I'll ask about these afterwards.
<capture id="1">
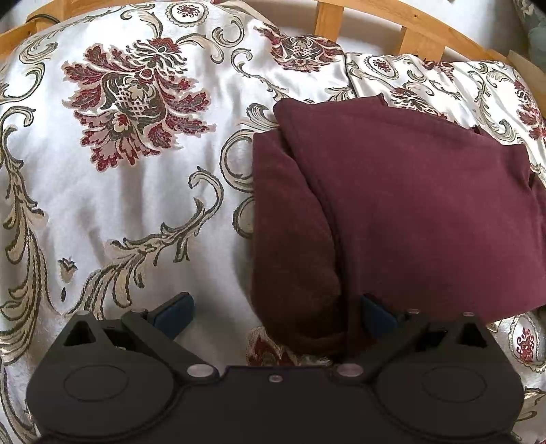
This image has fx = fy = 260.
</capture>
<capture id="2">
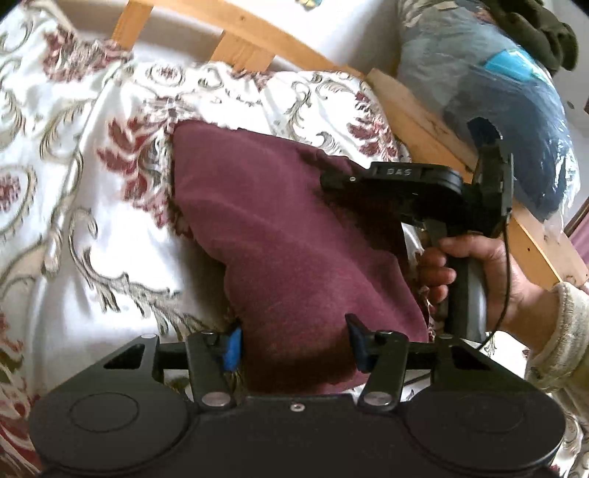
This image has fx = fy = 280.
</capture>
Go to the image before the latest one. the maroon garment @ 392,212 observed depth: 18.7 cm
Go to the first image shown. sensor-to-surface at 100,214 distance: 14.6 cm
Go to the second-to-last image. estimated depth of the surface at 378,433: 3.7 cm
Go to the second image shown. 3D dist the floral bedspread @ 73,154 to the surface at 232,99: 25.7 cm
